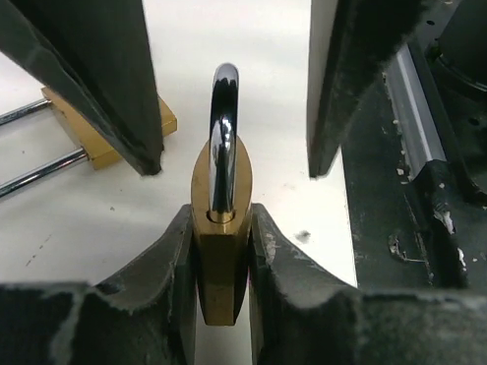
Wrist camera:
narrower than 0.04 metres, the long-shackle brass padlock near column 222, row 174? yes
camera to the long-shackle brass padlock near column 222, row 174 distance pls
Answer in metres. 0.092 metres
